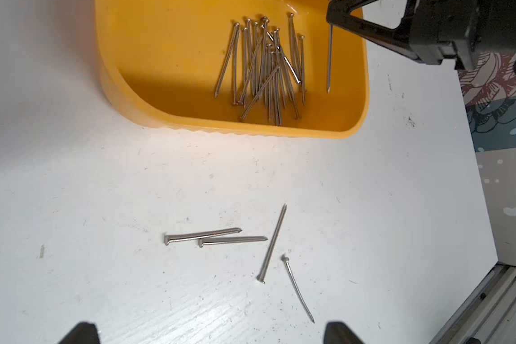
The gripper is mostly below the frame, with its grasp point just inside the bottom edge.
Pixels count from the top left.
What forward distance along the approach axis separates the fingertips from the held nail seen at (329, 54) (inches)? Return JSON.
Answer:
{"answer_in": 10.0}
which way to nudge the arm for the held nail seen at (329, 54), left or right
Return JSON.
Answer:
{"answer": "right"}
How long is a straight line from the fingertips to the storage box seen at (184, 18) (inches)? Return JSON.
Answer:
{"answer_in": 9.5}
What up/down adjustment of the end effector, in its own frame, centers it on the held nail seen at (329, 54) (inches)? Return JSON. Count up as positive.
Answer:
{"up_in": 1.7}
